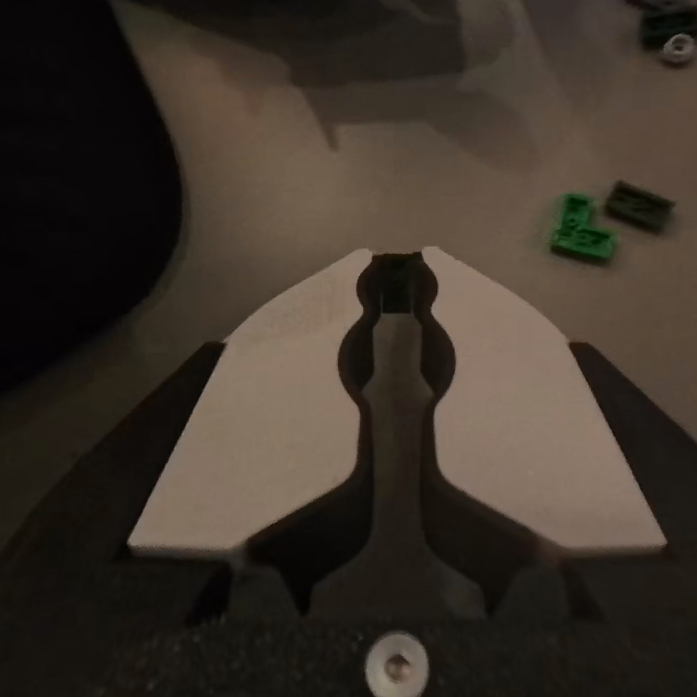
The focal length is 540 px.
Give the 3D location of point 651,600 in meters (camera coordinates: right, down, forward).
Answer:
(0.033, 0.027, 0.059)

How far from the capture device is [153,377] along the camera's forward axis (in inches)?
7.06

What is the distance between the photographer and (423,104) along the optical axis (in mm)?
163

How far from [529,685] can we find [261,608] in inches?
1.09

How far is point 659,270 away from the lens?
137 millimetres

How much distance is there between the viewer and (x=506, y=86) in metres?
0.156

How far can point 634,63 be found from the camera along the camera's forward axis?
14.5 cm

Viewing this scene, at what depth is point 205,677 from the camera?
2.12 inches

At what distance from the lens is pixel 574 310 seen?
0.143m

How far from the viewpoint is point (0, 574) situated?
0.068 metres

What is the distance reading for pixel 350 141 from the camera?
0.556 feet

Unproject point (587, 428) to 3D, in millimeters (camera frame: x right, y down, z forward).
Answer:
(35, 11, 77)

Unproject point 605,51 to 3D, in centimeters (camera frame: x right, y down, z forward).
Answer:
(7.9, -9.1, 14.8)
